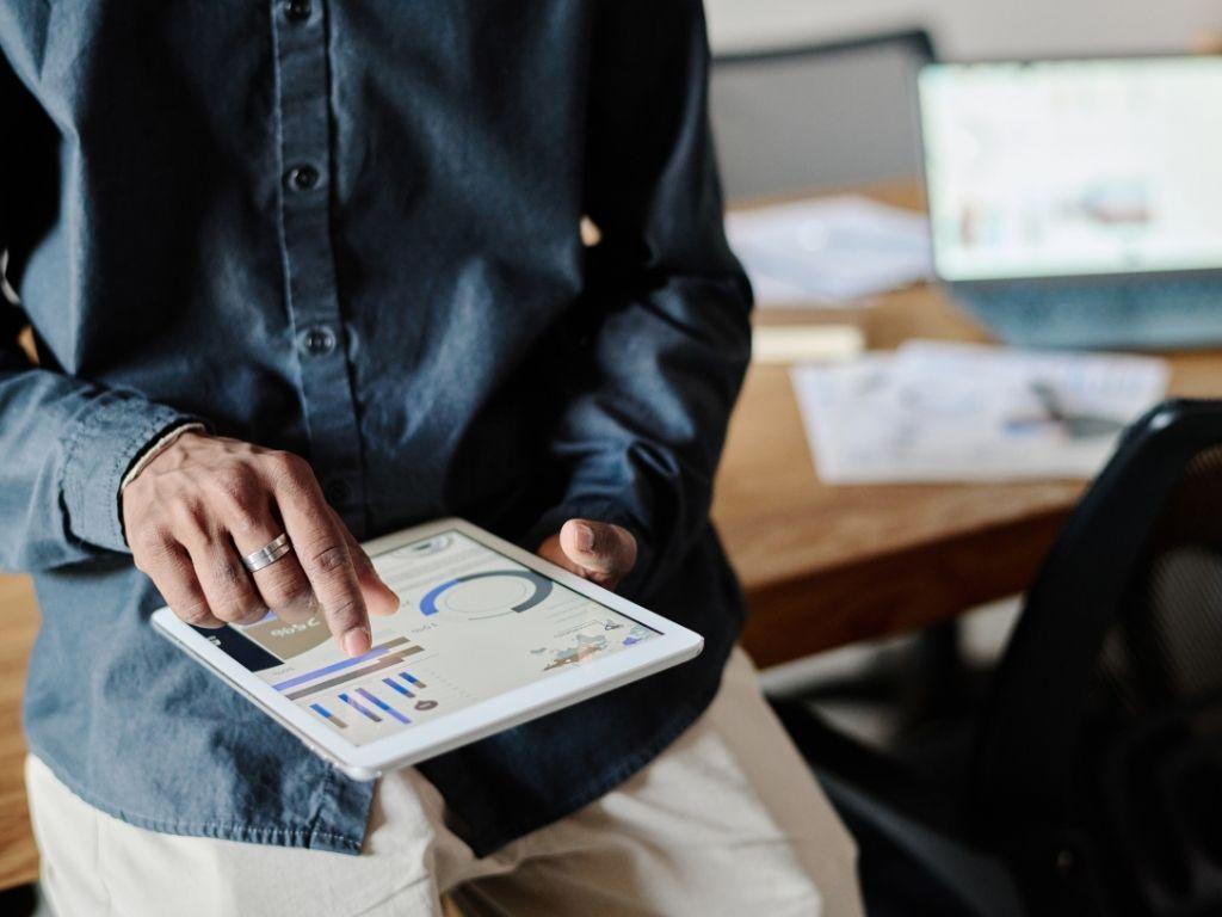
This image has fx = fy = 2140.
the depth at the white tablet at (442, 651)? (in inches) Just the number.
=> 40.3
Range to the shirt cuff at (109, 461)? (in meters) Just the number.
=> 1.044
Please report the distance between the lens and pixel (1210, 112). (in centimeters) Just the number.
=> 183.1
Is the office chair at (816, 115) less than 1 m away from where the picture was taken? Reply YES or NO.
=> NO
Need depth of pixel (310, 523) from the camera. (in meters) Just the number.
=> 0.997
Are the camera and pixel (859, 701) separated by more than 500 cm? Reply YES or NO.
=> NO
